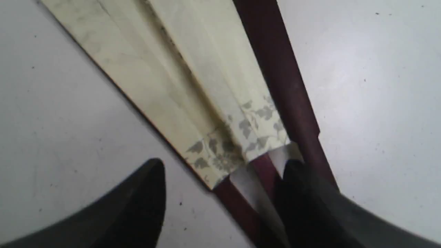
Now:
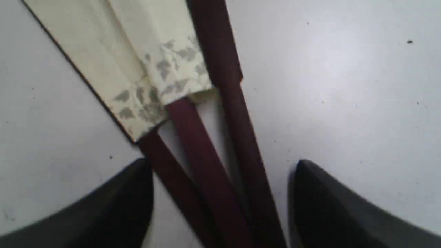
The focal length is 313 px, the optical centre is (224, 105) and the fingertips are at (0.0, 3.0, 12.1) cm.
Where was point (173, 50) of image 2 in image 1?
[252, 110]
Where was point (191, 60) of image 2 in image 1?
[269, 118]
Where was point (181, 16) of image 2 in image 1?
[255, 77]
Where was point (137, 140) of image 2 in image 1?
[214, 188]
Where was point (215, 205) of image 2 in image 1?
out of view
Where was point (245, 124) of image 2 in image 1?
[326, 175]
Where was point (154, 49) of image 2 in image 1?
[235, 111]
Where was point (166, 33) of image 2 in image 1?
[244, 94]
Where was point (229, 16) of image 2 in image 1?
[300, 71]
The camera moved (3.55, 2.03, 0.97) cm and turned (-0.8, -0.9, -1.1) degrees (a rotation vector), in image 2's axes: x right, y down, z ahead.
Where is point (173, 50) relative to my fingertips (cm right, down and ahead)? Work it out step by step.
Match in image 1: (252, 110)
Lens distortion: small
Without the rotation = (252, 110) rotated by (0.8, 0.9, 1.1) degrees = (257, 106)
Shift in x = 257 - 173 = 84 px
Pixels from centre = 257 - 224 = 33 px
Depth = (focal length * move right - pixels from centre * move ahead) / shift = (313 * 3.55 - 33 * 0.97) / 84 = (1111.15 - 32.01) / 84 = 1079.14 / 84 = 12.8 cm
Right of the camera = (x - centre x) * depth / focal length = (173 - 224) * 12.8 / 313 = -2.1 cm
Down from the camera = (y - centre y) * depth / focal length = (50 - 105) * 12.8 / 313 = -2.2 cm
Offset = (right, down, depth) - fingertips = (-2.1, -2.2, 12.8) - (0.0, 3.0, 12.1) = (-2.1, -5.2, 0.7) cm
If I closed now, would that point be between the fingertips? no
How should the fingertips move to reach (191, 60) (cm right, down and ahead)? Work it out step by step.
Match in image 1: (269, 118)
Lens distortion: small
Without the rotation = (269, 118) rotated by (0.8, 0.9, 1.1) degrees = (274, 115)
Shift in x = 274 - 191 = 83 px
Pixels from centre = 274 - 224 = 50 px
Depth = (focal length * move right - pixels from centre * move ahead) / shift = (313 * 3.55 - 50 * 0.97) / 83 = (1111.15 - 48.5) / 83 = 1062.65 / 83 = 12.8 cm
Right of the camera = (x - centre x) * depth / focal length = (191 - 224) * 12.8 / 313 = -1.3 cm
Down from the camera = (y - centre y) * depth / focal length = (60 - 105) * 12.8 / 313 = -1.8 cm
Offset = (right, down, depth) - fingertips = (-1.3, -1.8, 12.8) - (0.0, 3.0, 12.1) = (-1.3, -4.8, 0.7) cm
If I closed now, would that point be between the fingertips? no
